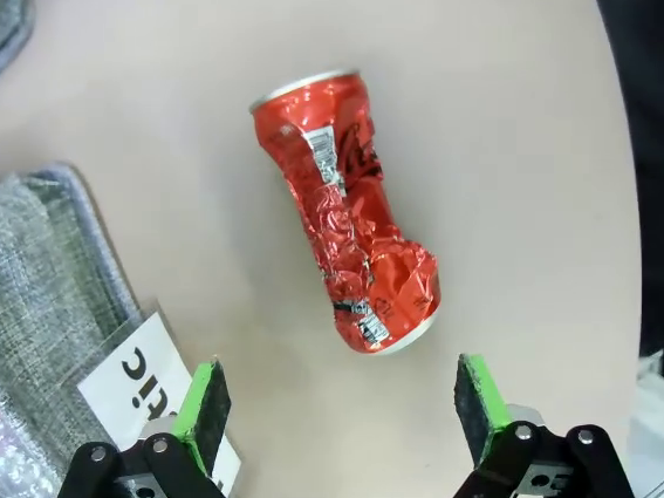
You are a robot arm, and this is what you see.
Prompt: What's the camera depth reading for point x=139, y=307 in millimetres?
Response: Approximately 211mm.

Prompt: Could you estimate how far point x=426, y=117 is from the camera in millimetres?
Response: Approximately 216mm.

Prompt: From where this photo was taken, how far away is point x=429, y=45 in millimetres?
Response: Approximately 207mm.

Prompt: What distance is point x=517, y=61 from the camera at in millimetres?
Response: Approximately 217mm.

